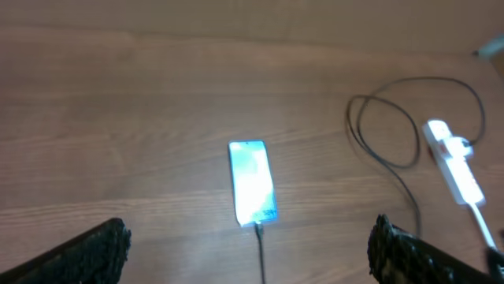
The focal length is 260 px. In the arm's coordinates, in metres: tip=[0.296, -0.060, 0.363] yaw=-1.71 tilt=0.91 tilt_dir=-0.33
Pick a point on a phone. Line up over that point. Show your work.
Phone: pixel (256, 210)
Where the gripper would land: (195, 253)
Offset right in the picture ≈ 0.102 m
Offset up in the picture ≈ 0.076 m
Picture right, in the arm's axes = (cos(yaw), sin(yaw)) = (cos(-1.71), sin(-1.71)) = (-0.139, -0.990)
Picture up, in the arm's axes = (-sin(yaw), cos(yaw)) = (0.990, -0.139)
Move = offset right · picture right + offset up · picture up = 0.102 · (-0.139, -0.990) + 0.076 · (0.990, -0.139) = (0.061, -0.112) m
Target = tip + move = (0.296, -0.060) + (0.061, -0.112) = (0.357, -0.172) m
Distance to move = √(0.061² + (-0.112)²) = 0.128 m
Lined up already (within 0.02 m)? 0.128 ≥ 0.02, so no
